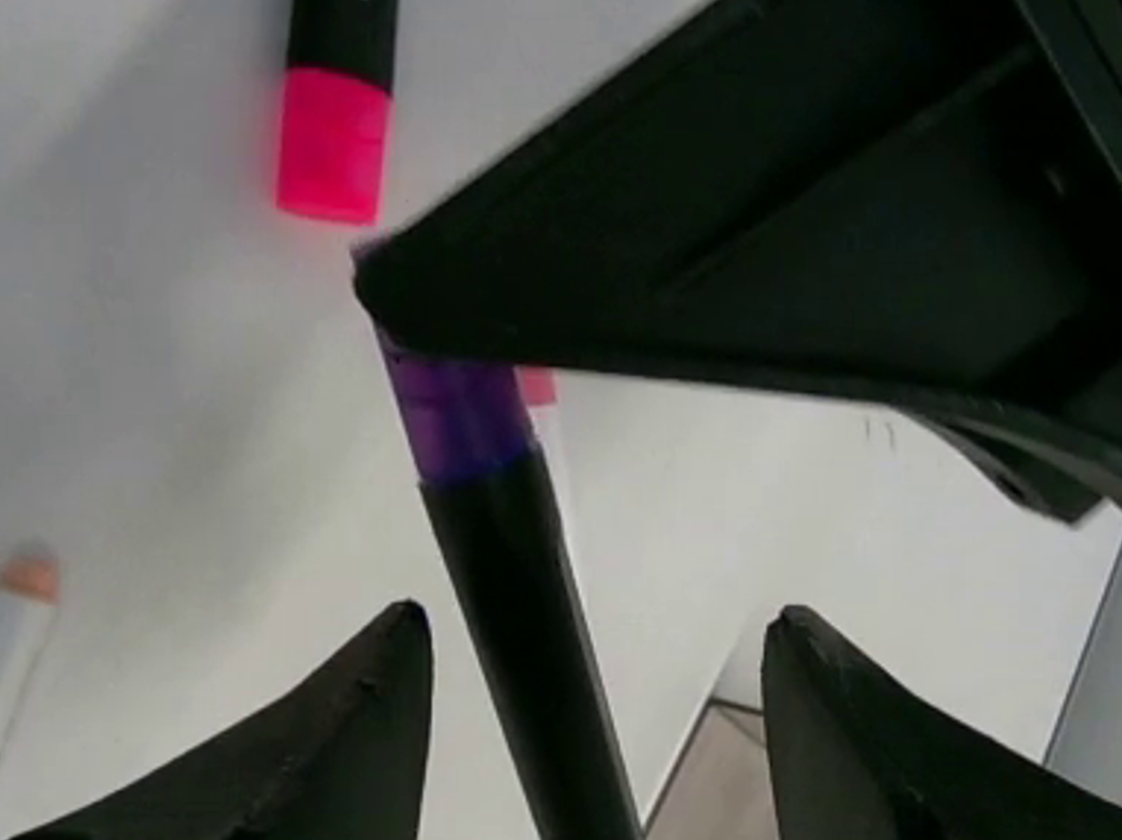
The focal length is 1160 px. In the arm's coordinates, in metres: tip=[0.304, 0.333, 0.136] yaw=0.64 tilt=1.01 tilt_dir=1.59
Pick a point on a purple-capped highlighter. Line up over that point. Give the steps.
Purple-capped highlighter: pixel (483, 468)
Going straight down, the gripper lands at: (589, 641)
Gap right in the image ≈ -0.015 m
Gap up in the image ≈ 0.024 m
Image right, in the arm's axes = (cos(yaw), sin(yaw)) = (cos(0.64), sin(0.64)) = (0.802, 0.597)
Image up, in the arm's axes = (-sin(yaw), cos(yaw)) = (-0.597, 0.802)
Move = gap right × image right + gap up × image up = -0.015 × (0.802, 0.597) + 0.024 × (-0.597, 0.802) = (-0.026, 0.010) m
Target = tip + move = (0.304, 0.333) + (-0.026, 0.010) = (0.278, 0.343) m
Distance to move = √((-0.026)² + 0.010²) = 0.028 m
Lined up to begin with (within 0.02 m)? 0.028 ≥ 0.02, so no
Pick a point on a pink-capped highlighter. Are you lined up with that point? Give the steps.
Pink-capped highlighter: pixel (339, 71)
Going straight down, the gripper lands at: (589, 641)
Gap right in the image ≈ 0.045 m, ignoring height (the point only appears left of the landing spot because of the viewpoint)
Gap up in the image ≈ 0.105 m
Image right, in the arm's axes = (cos(yaw), sin(yaw)) = (cos(0.64), sin(0.64)) = (0.802, 0.597)
Image up, in the arm's axes = (-sin(yaw), cos(yaw)) = (-0.597, 0.802)
Move = gap right × image right + gap up × image up = 0.045 × (0.802, 0.597) + 0.105 × (-0.597, 0.802) = (-0.027, 0.111) m
Target = tip + move = (0.304, 0.333) + (-0.027, 0.111) = (0.277, 0.444) m
Distance to move = √((-0.027)² + 0.111²) = 0.114 m
Lined up (within 0.02 m)? 0.114 ≥ 0.02, so no
